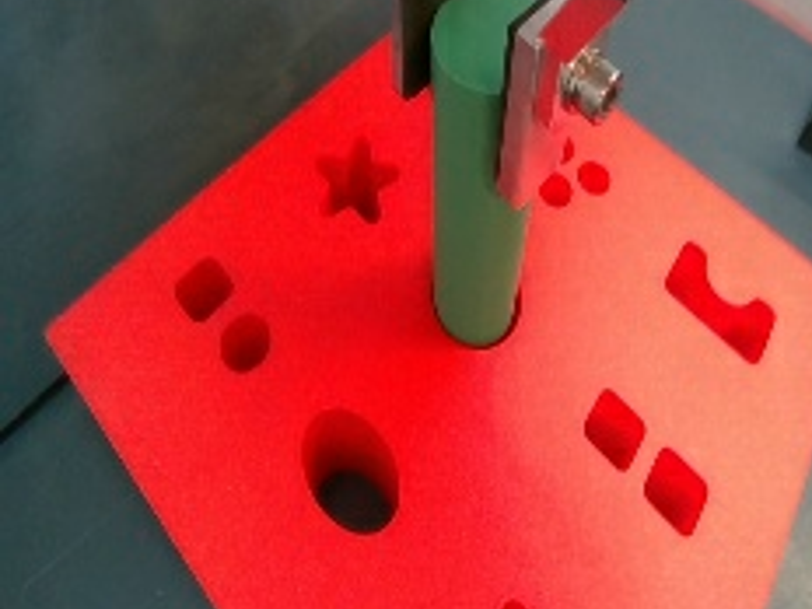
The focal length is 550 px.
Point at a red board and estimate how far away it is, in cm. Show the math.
Position in the image: (617, 481)
Edge pixels: (95, 291), (797, 497)
Span in the image = √((797 − 95)² + (497 − 291)²) = 732 px
True span ≈ 26.1 cm
Depth = focal length × true span / span in the image = 550 × 26.1 / 732 = 19.6 cm
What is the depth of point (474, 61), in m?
0.140
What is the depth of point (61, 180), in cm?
23.6
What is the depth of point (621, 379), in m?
0.206
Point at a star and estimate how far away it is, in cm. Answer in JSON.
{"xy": [355, 183], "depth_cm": 26.0}
